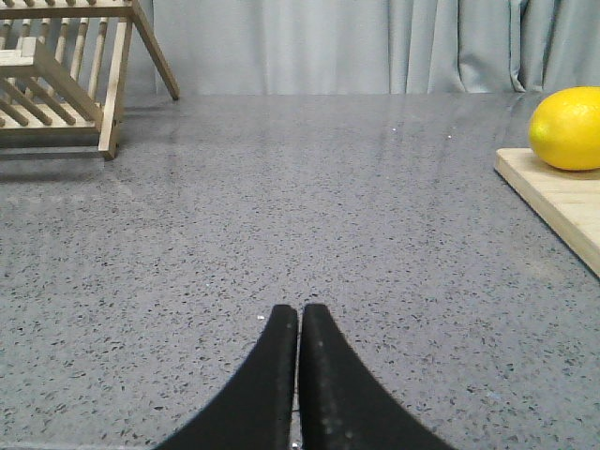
Question: In terms of distance from the camera, by what margin does the wooden rack at (67, 74) exceed the surface at (455, 432) in m? Roughly is fine.
Answer: 0.22

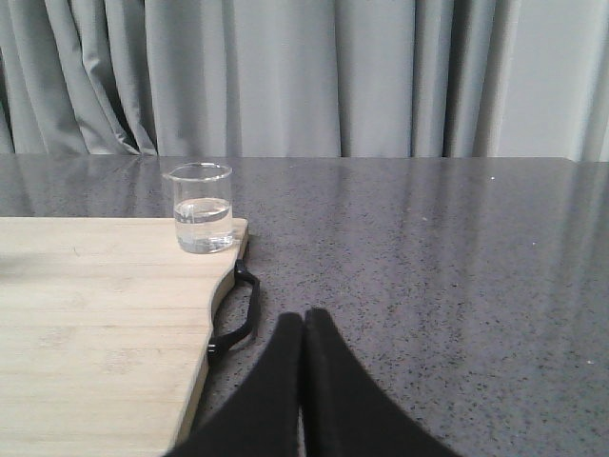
Question: In terms of distance from the camera, by what margin does the surface at (8, 58) exceed the surface at (174, 289) in m? Roughly is fine.
Answer: 0.39

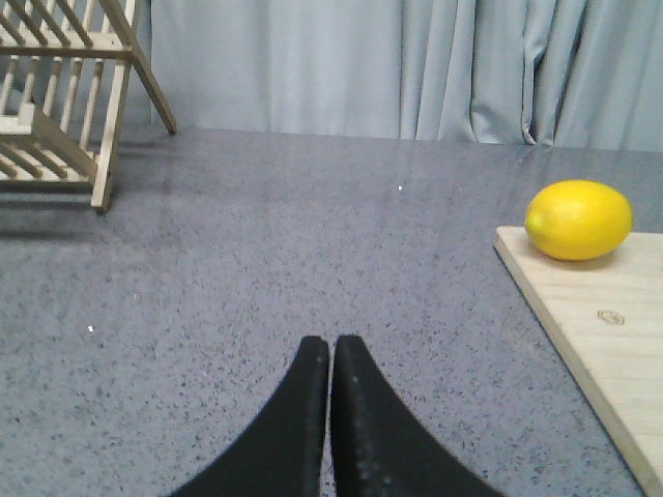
Question: In terms of distance from the camera, by what margin does the surface at (276, 118) exceed the surface at (33, 208) in m? Roughly is fine.
Answer: 0.27

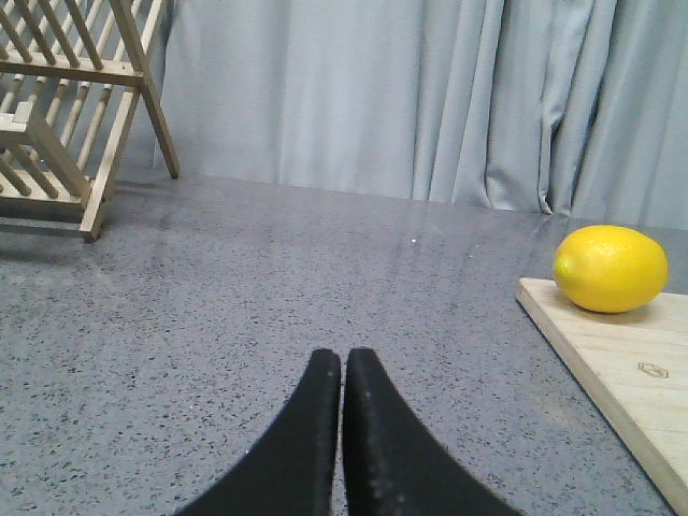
Question: In terms of distance from the camera, by what margin does the wooden dish rack at (68, 102) exceed the lemon at (612, 270) in m? Roughly is fine.
Answer: 0.19

